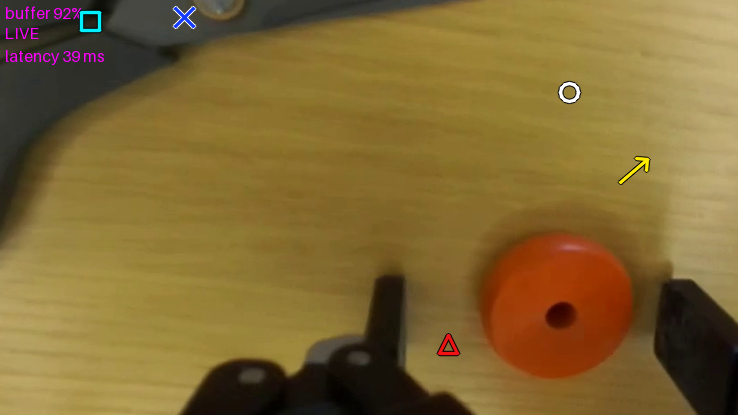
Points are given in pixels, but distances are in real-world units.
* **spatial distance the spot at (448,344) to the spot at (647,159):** 3 in
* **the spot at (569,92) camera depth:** 6 in
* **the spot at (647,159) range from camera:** 6 in
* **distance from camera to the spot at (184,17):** 5 in
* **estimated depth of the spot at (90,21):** 5 in
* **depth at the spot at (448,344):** 7 in
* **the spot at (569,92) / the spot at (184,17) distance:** 3 in
